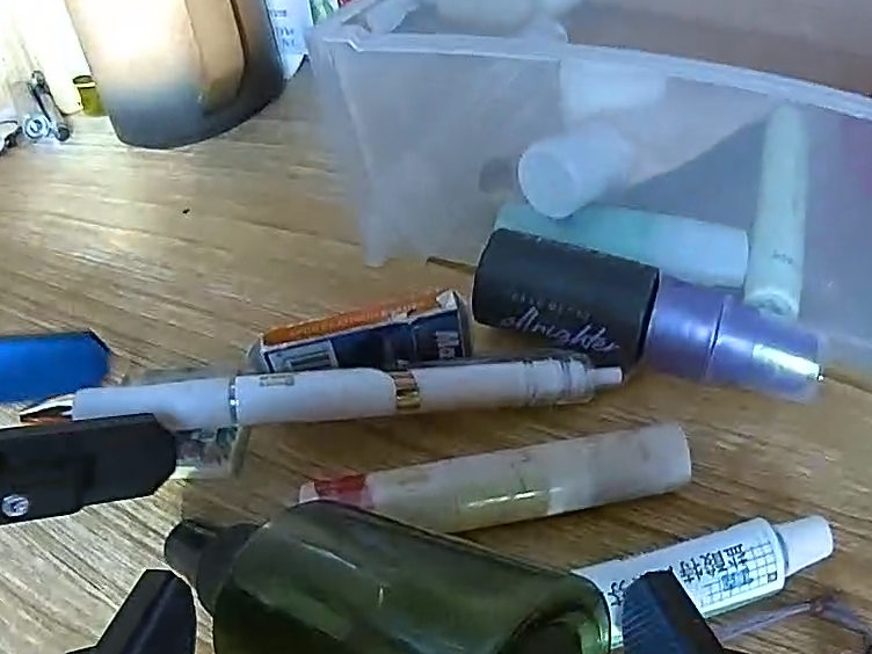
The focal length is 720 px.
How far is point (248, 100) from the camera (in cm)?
29.8
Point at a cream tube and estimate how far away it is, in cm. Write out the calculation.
Position in the image: (459, 494)
Edges: (491, 454), (502, 524)
Span in the image = √((502 - 491)² + (524 - 454)²) = 71 px
Actual span ≈ 1.5 cm
Distance from the camera = focal length × actual span / span in the image = 720 × 1.5 / 71 = 15.2 cm
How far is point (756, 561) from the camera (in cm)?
12.1
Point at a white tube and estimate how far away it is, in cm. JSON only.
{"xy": [729, 567], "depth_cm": 12.2}
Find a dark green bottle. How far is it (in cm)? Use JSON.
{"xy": [356, 625], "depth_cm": 9.7}
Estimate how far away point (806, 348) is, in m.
0.148
